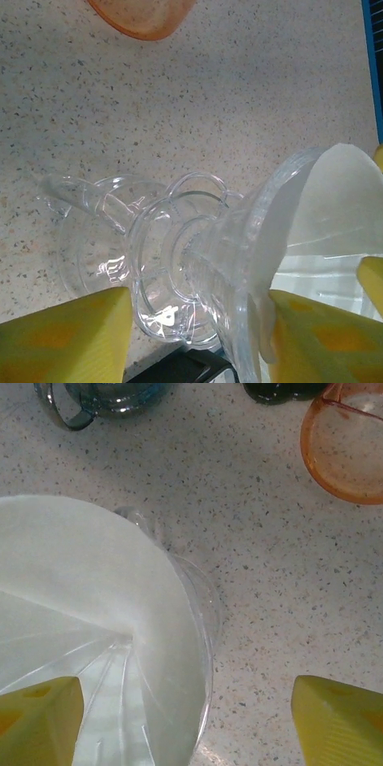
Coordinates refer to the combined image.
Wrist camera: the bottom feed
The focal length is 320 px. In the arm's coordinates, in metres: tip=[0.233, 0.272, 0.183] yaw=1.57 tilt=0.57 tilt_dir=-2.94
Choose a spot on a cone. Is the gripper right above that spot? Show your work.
Cone: at (67, 563)
Going straight down, the gripper lands at: (213, 636)
Offset right in the picture ≈ -0.044 m
Offset up in the picture ≈ 0.041 m
Picture right, in the arm's axes = (cos(yaw), sin(yaw)) = (cos(1.57), sin(1.57)) = (0.001, 1.000)
Picture up, in the arm's axes = (-sin(yaw), cos(yaw)) = (-1.000, 0.001)
Move = offset right · picture right + offset up · picture up = -0.044 · (0.001, 1.000) + 0.041 · (-1.000, 0.001) = (-0.041, -0.044) m
New position = tip + move = (0.233, 0.272) + (-0.041, -0.044) = (0.192, 0.228) m
Distance to move = √((-0.041)² + (-0.044)²) = 0.060 m
Lined up (within 0.02 m)? 0.060 ≥ 0.02, so no
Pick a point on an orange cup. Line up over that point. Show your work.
Orange cup: at (375, 446)
Going straight down, the gripper lands at: (213, 636)
Offset right in the picture ≈ 0.134 m
Offset up in the picture ≈ 0.151 m
Picture right, in the arm's axes = (cos(yaw), sin(yaw)) = (cos(1.57), sin(1.57)) = (0.001, 1.000)
Picture up, in the arm's axes = (-sin(yaw), cos(yaw)) = (-1.000, 0.001)
Move = offset right · picture right + offset up · picture up = 0.134 · (0.001, 1.000) + 0.151 · (-1.000, 0.001) = (-0.151, 0.134) m
New position = tip + move = (0.233, 0.272) + (-0.151, 0.134) = (0.082, 0.406) m
Distance to move = √((-0.151)² + 0.134²) = 0.202 m
Lined up before moving (within 0.02 m)? 0.202 ≥ 0.02, so no
